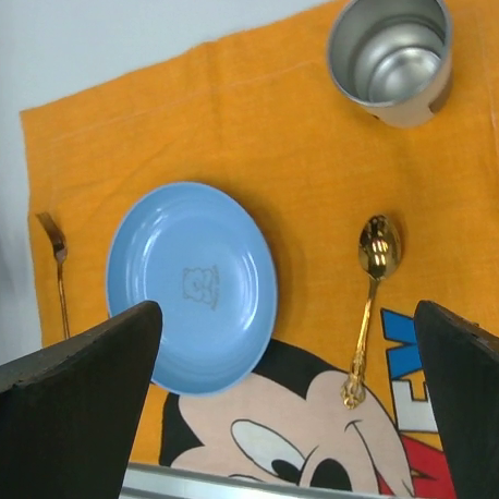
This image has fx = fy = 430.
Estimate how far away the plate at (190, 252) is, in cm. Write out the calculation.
Actual size ≈ 19.7 cm
Opposite edges: (140, 200), (248, 373)
Size in the image = √((248 - 140)² + (373 - 200)²) = 204 px
Distance = focal length · actual size / size in the image = 430 · 19.7 / 204 = 41.5 cm
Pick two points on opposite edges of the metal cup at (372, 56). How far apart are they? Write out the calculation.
Actual size ≈ 7.8 cm
Opposite edges: (327, 56), (451, 56)
Size in the image = 451 - 327 = 124 px
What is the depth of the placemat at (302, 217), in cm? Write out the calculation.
Actual size ≈ 41.1 cm
Opposite edges: (279, 22), (334, 487)
Size in the image = √((334 - 279)² + (487 - 22)²) = 468 px
Distance = focal length · actual size / size in the image = 430 · 41.1 / 468 = 37.8 cm
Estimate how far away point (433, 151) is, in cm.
32.8
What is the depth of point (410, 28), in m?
0.307
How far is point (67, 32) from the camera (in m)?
0.498
